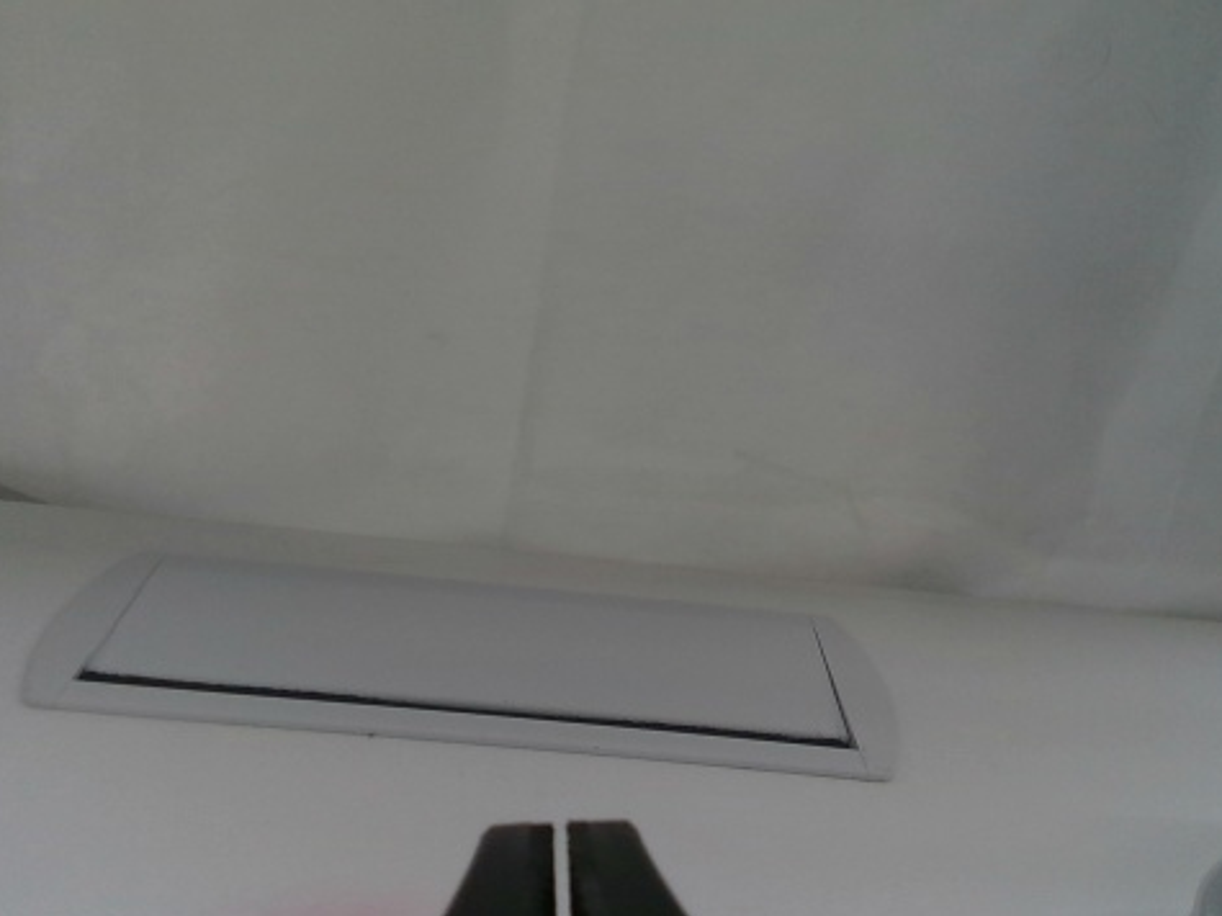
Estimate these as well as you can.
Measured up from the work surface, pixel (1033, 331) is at 0.14 m.
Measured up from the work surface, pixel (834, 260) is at 0.16 m.
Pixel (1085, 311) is 0.15 m above the work surface.
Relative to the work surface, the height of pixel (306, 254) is 0.14 m.
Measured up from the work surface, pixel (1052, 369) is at 0.12 m.
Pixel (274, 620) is 0.00 m above the work surface.
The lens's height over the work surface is 0.28 m.
